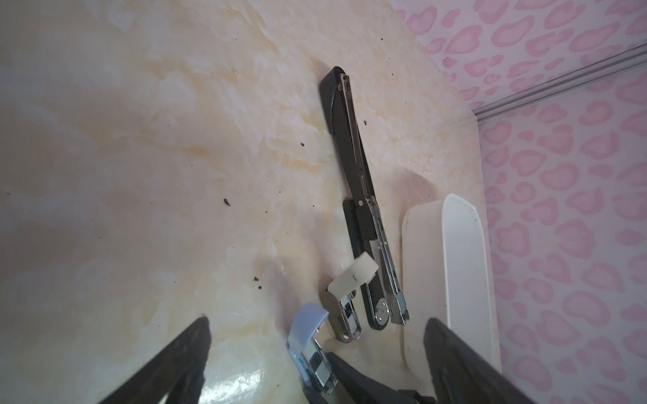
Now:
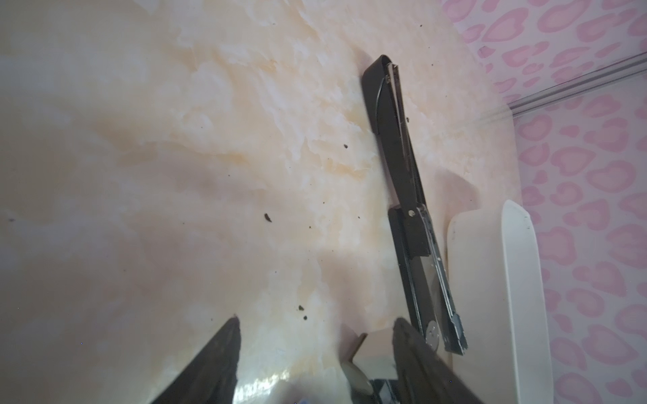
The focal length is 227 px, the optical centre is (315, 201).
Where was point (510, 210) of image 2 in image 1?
[453, 203]
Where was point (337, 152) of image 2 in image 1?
[294, 149]
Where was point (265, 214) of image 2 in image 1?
[224, 199]
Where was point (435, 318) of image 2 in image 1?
[384, 296]
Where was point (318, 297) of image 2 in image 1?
[272, 271]
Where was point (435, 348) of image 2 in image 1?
[385, 322]
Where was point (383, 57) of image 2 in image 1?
[336, 68]
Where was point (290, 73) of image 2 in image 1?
[250, 81]
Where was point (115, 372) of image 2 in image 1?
[91, 317]
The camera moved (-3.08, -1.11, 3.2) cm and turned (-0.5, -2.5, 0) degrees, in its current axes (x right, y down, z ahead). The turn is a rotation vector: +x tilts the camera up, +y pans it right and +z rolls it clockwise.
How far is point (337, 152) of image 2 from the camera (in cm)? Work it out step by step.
Match in image 1: (294, 149)
Lens distortion: small
Corrected for the turn = (294, 149) rotated by (0.5, 2.5, 0) degrees = (304, 147)
Disparity in x = 304 - 337 = -33 px
Pixels from centre = 304 - 315 = -11 px
Depth = (focal length · move right - pixels from centre · move ahead) / disparity = (227 · (-3.08) - (-11) · 3.2) / (-33) = (-699.16 - (-35.2)) / (-33) = -663.96 / (-33) = 20.1 cm
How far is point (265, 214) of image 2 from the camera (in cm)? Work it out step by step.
Match in image 1: (224, 199)
Lens distortion: small
Corrected for the turn = (224, 199) rotated by (0.5, 2.5, 0) degrees = (235, 197)
Disparity in x = 235 - 265 = -30 px
Pixels from centre = 235 - 315 = -80 px
Depth = (focal length · move right - pixels from centre · move ahead) / disparity = (227 · (-3.08) - (-80) · 3.2) / (-30) = (-699.16 - (-256)) / (-30) = -443.16 / (-30) = 14.8 cm
